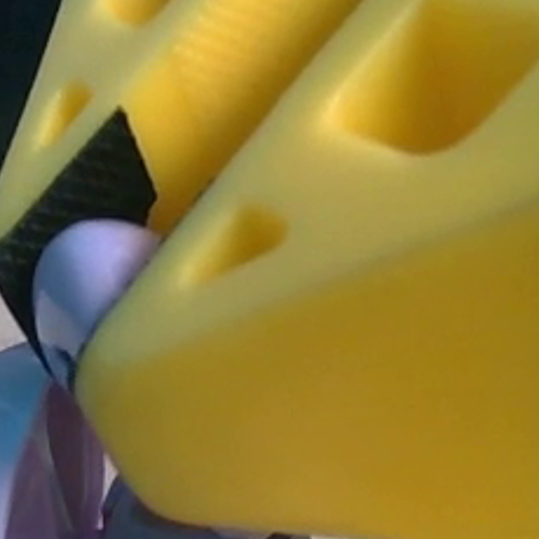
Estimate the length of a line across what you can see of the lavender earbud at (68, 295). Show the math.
Actual span ≈ 1.0 cm
Opposite edges: (41, 341), (116, 220)
Span in pixels = √((116 - 41)² + (341 - 220)²) = 142 px
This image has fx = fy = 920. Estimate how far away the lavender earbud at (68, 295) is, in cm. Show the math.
Depth = focal length × actual span / span in pixels = 920 × 1.0 / 142 = 6.5 cm
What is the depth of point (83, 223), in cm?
6.6
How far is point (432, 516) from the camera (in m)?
0.058
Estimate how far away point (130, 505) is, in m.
0.084
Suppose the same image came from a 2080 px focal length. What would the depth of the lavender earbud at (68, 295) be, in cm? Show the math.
Depth = focal length × actual span / span in pixels = 2080 × 1.0 / 142 = 14.6 cm
